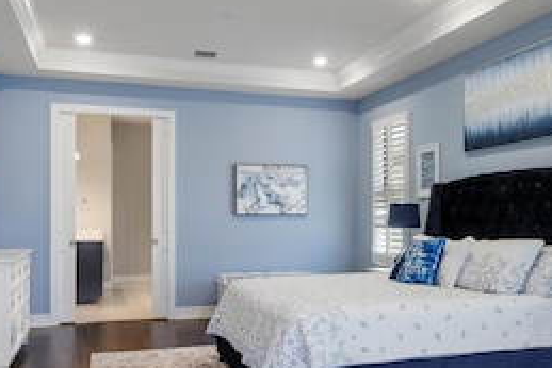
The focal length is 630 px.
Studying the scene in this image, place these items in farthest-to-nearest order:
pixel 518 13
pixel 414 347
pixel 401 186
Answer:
pixel 401 186 → pixel 518 13 → pixel 414 347

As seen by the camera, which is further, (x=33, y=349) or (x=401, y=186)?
(x=401, y=186)

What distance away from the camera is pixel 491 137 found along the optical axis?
17.1 ft

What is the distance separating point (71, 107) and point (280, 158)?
95.4 inches

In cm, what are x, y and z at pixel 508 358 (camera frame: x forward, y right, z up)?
(364, 142, -107)

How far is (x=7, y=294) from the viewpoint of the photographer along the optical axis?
4751 mm

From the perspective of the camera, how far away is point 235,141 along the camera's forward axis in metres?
7.72

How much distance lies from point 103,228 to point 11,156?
3.65m

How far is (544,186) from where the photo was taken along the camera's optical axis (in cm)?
434

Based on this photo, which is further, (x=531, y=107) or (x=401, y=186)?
(x=401, y=186)

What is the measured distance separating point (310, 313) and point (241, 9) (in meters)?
3.02

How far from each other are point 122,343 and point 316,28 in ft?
11.3

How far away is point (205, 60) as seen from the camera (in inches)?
282

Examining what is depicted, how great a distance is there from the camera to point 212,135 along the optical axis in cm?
765

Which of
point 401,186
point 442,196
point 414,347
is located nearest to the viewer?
point 414,347

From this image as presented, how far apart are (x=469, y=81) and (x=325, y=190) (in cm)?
287

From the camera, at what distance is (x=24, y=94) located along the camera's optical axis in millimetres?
7184

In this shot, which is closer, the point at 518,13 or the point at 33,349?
the point at 518,13

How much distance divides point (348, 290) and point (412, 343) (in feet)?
2.73

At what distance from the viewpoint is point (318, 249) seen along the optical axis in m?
7.95

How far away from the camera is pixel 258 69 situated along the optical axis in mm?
7416

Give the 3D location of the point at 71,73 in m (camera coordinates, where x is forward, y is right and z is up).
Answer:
(6.98, -2.10, 1.15)

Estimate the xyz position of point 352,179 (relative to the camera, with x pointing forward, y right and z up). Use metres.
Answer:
(8.07, 1.02, 0.05)
